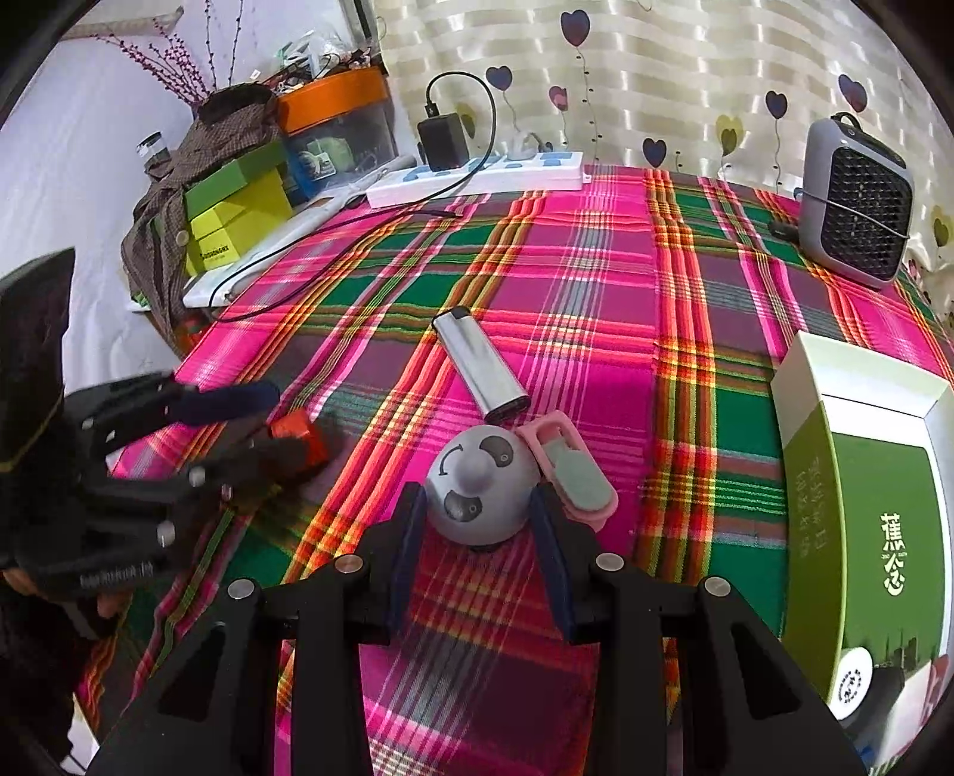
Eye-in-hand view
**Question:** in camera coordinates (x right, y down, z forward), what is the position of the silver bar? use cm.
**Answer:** (0.3, -1.5, 17.3)

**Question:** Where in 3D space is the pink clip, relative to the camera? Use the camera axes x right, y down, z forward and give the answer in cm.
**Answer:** (3.2, 2.4, 11.9)

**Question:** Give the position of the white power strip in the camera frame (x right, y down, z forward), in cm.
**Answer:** (0.9, -23.4, 33.7)

